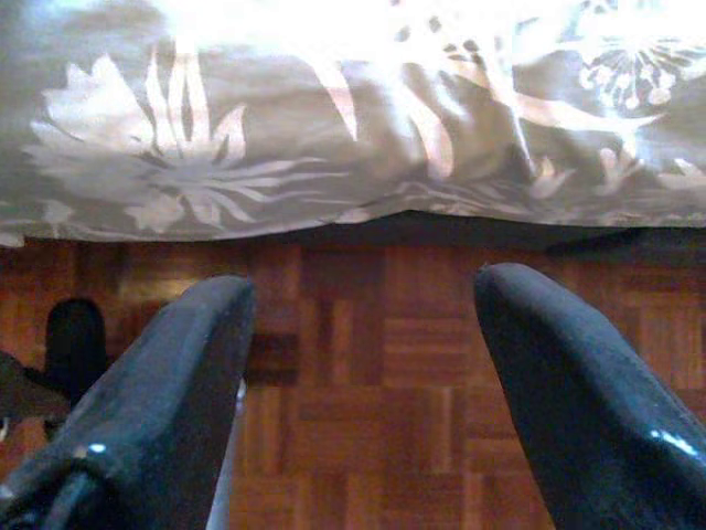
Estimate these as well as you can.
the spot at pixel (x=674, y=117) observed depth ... 27.2 cm
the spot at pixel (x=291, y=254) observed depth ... 67.4 cm
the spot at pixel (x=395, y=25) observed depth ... 24.9 cm
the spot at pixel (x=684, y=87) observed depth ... 26.5 cm
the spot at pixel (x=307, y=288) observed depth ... 67.5 cm
